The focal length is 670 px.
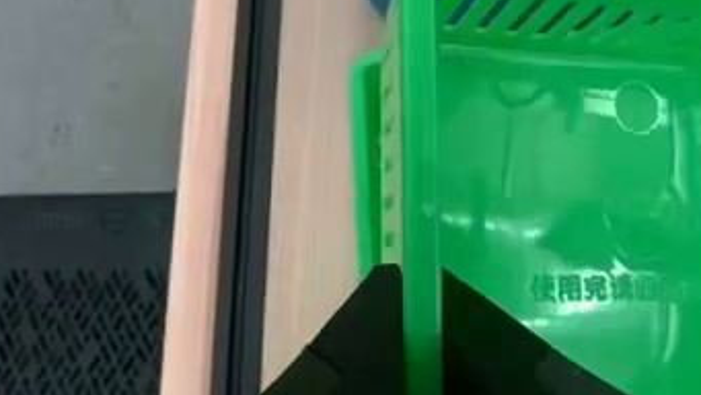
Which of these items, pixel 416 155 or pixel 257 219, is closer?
pixel 416 155

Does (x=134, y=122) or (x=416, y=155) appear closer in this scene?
(x=416, y=155)

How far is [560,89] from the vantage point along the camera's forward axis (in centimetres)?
17.1

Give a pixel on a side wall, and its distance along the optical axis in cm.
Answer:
(424,243), 8.6 cm

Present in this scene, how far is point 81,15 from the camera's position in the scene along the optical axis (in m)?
1.218

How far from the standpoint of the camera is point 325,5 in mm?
260

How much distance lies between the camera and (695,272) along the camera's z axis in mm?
172

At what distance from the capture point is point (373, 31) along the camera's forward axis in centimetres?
25.5

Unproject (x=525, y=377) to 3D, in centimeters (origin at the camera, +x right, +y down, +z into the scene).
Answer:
(1.8, 1.8, 6.8)

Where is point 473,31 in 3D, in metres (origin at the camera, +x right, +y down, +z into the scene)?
(0.030, -0.040, 0.159)

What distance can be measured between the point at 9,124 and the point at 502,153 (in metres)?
1.222

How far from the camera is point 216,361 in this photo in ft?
0.853

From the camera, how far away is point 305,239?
0.242 m

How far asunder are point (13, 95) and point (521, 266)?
1.245m

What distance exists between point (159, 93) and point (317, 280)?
1.010m

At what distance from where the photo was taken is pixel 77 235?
1.866 ft

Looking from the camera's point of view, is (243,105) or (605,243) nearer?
(605,243)
